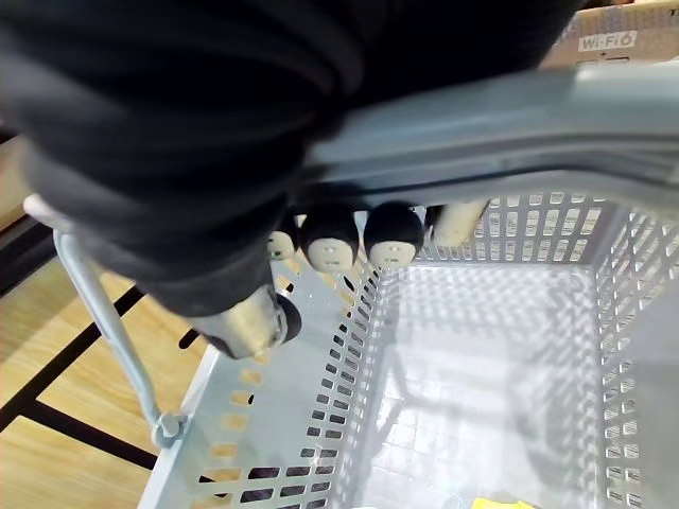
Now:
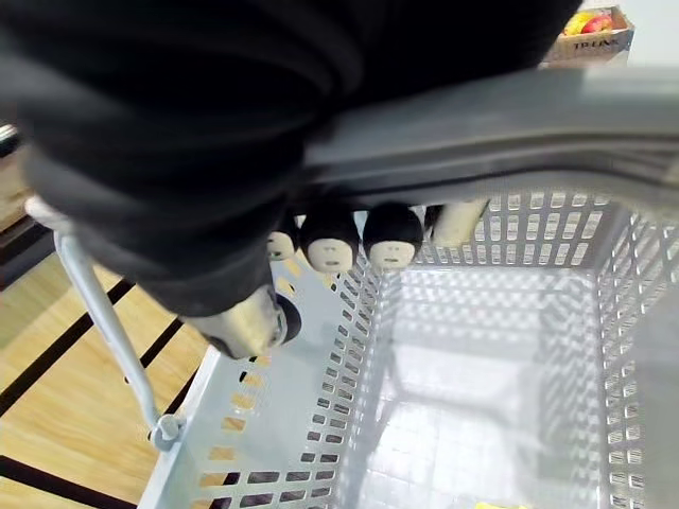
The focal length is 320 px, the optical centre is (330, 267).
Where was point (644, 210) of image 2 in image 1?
on the gripper
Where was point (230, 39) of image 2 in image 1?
on the gripper
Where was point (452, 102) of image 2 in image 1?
on the gripper
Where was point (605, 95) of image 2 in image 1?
on the gripper
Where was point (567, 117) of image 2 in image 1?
on the gripper
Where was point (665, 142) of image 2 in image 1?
on the gripper
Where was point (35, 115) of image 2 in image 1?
on the gripper
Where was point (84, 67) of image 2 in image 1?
on the gripper
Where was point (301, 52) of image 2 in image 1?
on the gripper
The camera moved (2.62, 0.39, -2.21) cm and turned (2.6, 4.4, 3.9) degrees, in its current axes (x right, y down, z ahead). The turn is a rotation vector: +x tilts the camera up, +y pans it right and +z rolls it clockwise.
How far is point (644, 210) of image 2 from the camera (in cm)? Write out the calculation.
Match in image 1: it moves with the camera, so can't triangulate
Depth by eye ~ 6.3 cm
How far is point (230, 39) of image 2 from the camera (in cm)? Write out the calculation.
Match in image 1: it moves with the camera, so can't triangulate
Depth by eye ~ 4.1 cm
